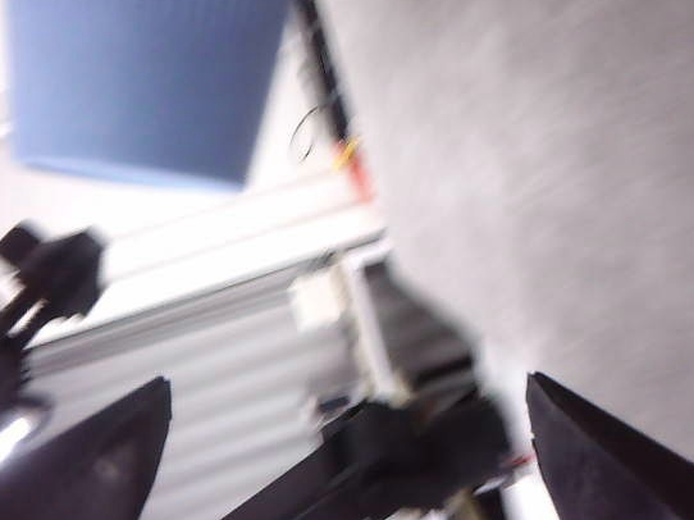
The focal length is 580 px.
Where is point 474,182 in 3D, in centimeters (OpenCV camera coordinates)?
(7.8, -4.7, 35.3)

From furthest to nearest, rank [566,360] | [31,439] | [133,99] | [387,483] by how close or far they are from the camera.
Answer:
[387,483]
[31,439]
[566,360]
[133,99]

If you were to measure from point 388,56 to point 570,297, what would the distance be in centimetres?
27.5

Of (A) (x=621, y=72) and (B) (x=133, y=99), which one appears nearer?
(B) (x=133, y=99)

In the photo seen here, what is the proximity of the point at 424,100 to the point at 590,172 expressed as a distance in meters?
0.20

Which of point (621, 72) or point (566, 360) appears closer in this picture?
point (621, 72)

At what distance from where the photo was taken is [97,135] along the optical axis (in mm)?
127

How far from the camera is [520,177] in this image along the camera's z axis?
28.5 cm

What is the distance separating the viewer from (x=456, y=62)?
1.065ft

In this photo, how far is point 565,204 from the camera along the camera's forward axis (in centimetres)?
24.8

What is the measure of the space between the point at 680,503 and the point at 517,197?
0.23 meters

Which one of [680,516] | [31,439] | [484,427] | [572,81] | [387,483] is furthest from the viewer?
[484,427]

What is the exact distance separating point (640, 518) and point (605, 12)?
16.0 centimetres

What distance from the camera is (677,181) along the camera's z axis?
0.570 ft

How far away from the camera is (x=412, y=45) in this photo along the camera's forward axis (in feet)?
1.29

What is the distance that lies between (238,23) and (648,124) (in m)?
0.13

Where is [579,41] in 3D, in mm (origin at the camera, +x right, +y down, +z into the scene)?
(82, -77, 204)

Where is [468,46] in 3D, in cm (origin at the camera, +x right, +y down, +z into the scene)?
(6.3, -11.1, 30.2)

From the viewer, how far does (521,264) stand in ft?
1.04

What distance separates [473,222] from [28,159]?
0.29m

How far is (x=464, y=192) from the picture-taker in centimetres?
37.8

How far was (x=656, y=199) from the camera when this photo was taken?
18.6 centimetres

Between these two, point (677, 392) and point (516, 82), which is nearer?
point (677, 392)
